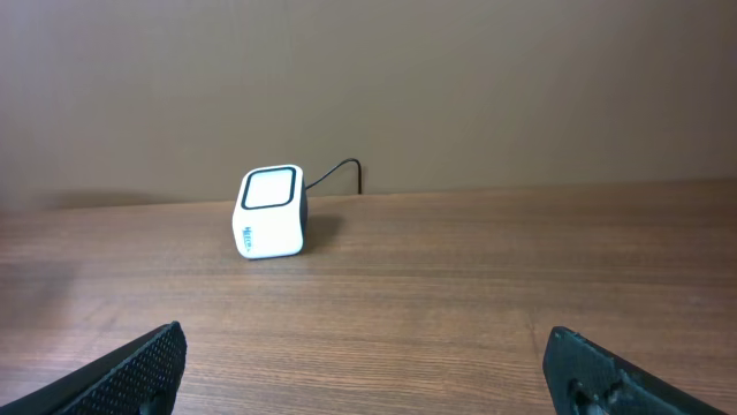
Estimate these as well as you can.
For alignment with the white barcode scanner at x=270, y=213, the direction of travel is left.
Only counting the approach direction, the white barcode scanner at x=270, y=213 is forward of the fingertip plane by 362 millimeters.
